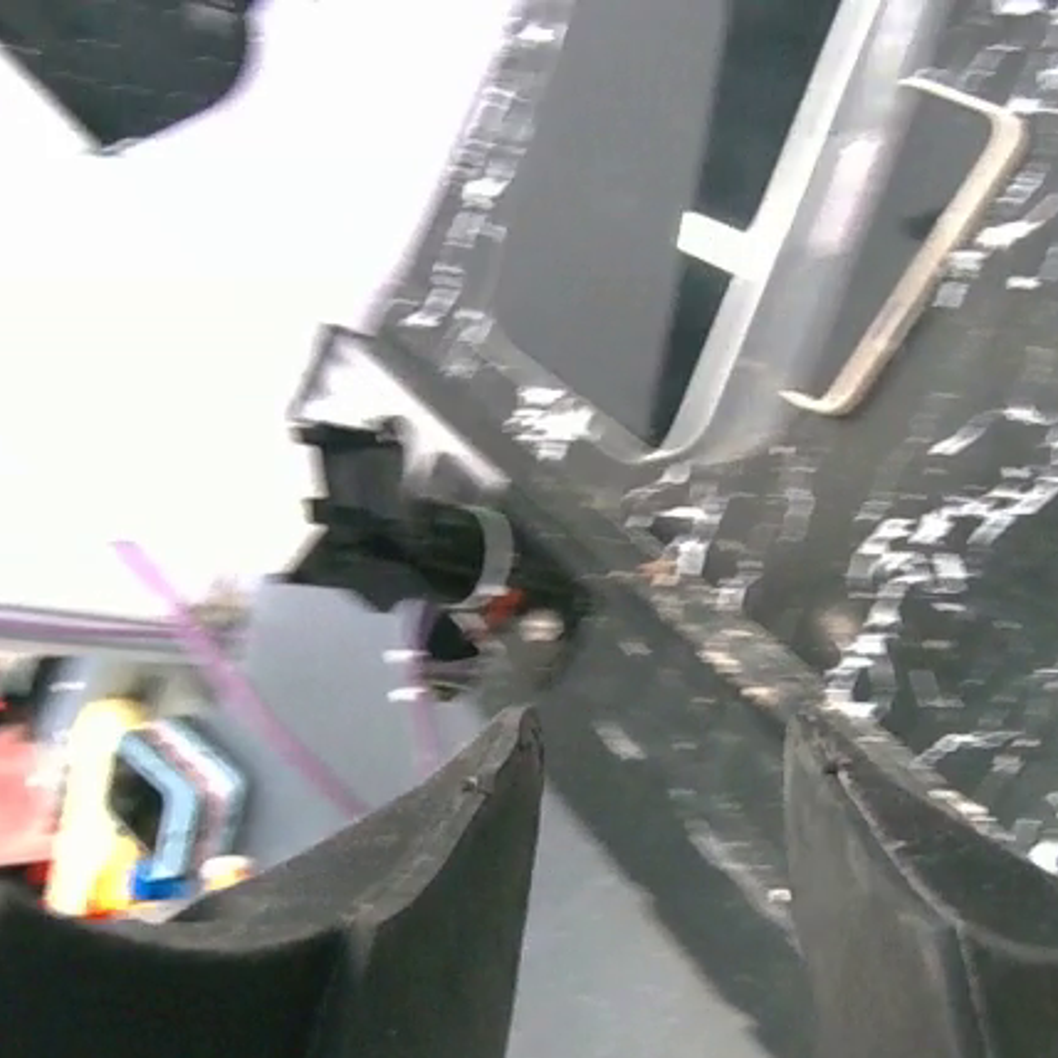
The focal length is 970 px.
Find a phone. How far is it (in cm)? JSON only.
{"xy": [962, 147], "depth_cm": 43.8}
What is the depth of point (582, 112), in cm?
62.0
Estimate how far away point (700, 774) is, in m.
0.49
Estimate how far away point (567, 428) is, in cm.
58.9
